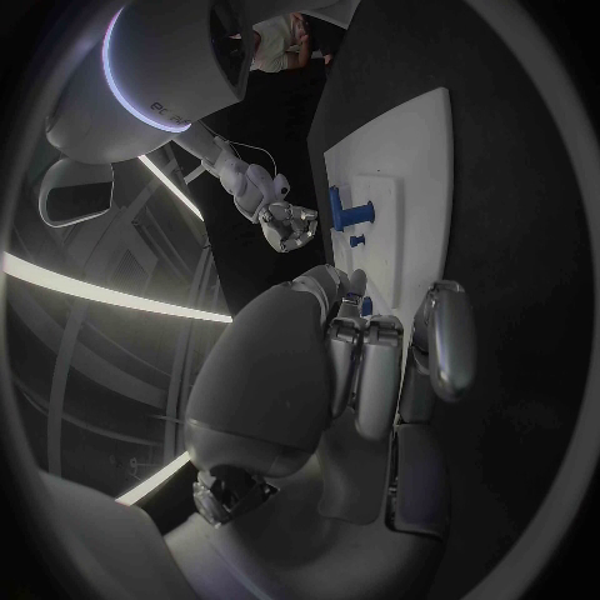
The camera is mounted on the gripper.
Give me the range from the camera to the point at column 376, row 221. 6.3 inches
From the camera's point of view, is the point at column 444, row 236 or the point at column 169, row 266 farther away? The point at column 169, row 266
How far does the camera sit from the point at column 374, row 255? 7.5 inches
How far away from the viewer does the point at column 425, row 211 sit? 3.6 inches
which is nearer, the point at column 415, row 165 or the point at column 356, row 149 The point at column 415, row 165
How far are the point at column 374, row 255 and the point at column 415, row 165 from each other? 4.2 inches
